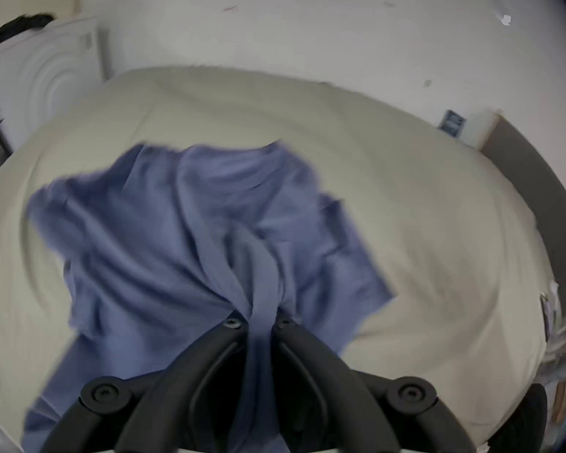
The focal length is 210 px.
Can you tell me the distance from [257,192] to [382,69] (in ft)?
3.199

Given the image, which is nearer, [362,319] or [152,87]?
[362,319]

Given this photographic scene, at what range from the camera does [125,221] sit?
0.578ft

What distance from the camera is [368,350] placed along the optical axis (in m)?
0.174

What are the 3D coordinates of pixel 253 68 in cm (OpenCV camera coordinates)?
(-11.1, -69.3, 73.5)

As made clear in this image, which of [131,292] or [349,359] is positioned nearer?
[131,292]

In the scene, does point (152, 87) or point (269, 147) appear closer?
point (269, 147)

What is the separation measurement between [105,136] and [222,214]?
1.019 ft

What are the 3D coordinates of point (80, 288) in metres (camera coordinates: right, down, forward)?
(-0.176, 0.058, 0.118)

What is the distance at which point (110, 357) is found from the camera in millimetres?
103

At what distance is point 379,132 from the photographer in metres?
0.493

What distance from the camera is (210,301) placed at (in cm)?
14.9

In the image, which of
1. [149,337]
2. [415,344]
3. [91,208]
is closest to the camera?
[149,337]

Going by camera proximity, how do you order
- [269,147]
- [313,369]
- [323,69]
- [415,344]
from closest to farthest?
[313,369], [415,344], [269,147], [323,69]

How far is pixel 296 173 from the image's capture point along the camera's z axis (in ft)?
0.901

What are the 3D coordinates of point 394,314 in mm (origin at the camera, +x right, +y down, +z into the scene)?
(128, 98, 202)

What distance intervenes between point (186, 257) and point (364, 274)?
17.9 centimetres

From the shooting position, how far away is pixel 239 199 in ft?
0.769

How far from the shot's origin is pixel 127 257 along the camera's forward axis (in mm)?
150

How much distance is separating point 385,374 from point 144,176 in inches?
13.91

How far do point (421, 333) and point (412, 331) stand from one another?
0.017 meters

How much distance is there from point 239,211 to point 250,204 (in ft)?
0.052

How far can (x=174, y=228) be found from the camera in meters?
0.179
